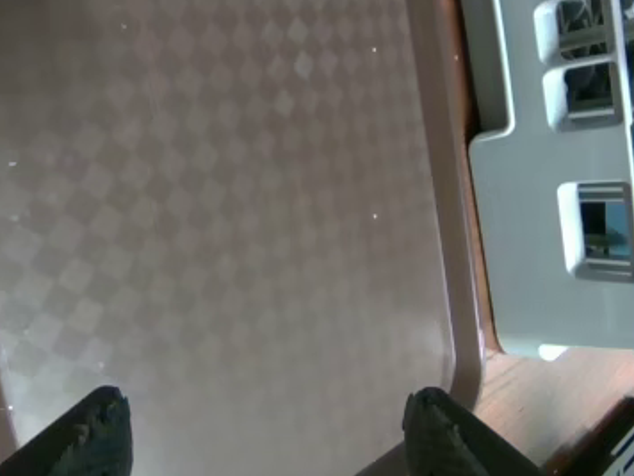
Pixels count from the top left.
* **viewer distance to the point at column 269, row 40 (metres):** 0.289
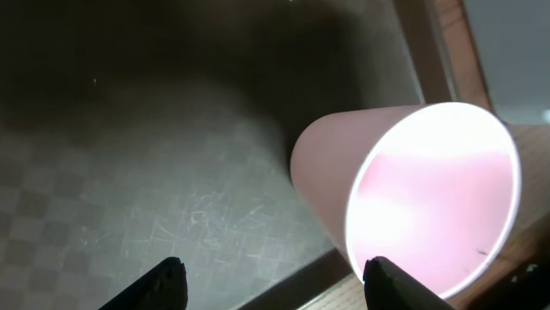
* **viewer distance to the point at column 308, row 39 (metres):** 0.180
